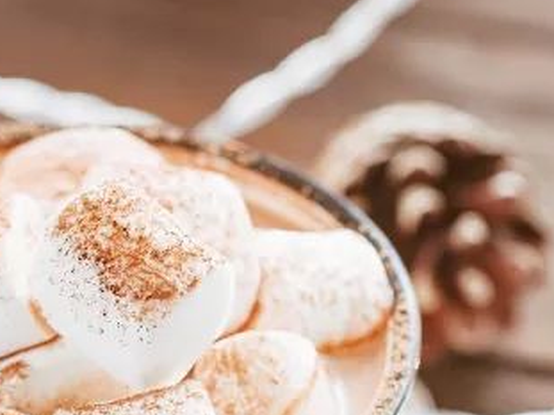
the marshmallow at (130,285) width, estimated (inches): 1.0
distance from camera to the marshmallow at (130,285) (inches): 14.4
